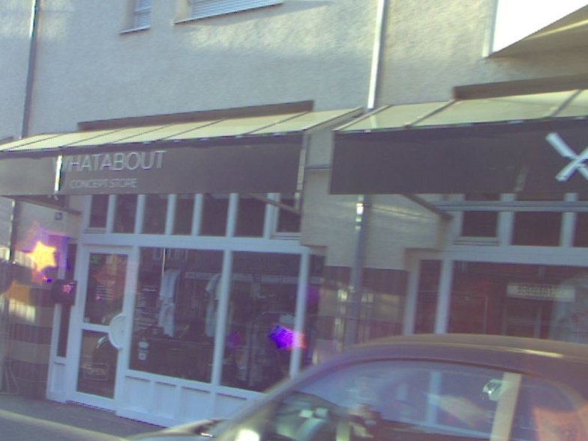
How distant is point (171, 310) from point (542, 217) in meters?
4.33

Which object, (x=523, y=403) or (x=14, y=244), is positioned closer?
(x=523, y=403)

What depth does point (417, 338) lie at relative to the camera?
304 inches

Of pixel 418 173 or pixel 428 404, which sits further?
pixel 418 173

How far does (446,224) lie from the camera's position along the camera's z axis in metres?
7.61

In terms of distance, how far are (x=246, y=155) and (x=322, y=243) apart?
1456 mm

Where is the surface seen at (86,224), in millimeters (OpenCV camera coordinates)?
(-2839, 24, 9914)

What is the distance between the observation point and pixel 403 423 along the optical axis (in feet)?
8.72

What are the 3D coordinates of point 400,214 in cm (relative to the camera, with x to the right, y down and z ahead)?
(101, -4, 773)

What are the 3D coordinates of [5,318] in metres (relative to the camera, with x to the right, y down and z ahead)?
(-4.02, 1.28, 9.79)

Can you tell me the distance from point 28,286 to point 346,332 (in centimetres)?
472

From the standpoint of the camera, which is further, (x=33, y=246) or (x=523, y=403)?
(x=33, y=246)

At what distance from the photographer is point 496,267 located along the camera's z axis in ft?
24.6

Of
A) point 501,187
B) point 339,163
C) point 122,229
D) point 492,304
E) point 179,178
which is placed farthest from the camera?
point 492,304

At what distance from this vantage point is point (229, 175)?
707 cm

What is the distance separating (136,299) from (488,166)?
4.87 m

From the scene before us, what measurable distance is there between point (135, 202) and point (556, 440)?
5.69 meters

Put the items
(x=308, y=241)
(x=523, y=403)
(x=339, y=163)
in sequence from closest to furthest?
(x=523, y=403) → (x=339, y=163) → (x=308, y=241)

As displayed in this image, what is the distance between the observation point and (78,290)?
380 inches

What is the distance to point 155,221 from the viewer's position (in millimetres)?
11606

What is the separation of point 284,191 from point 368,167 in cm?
78

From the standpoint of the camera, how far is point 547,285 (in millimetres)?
13377

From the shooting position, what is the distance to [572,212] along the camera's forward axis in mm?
6656
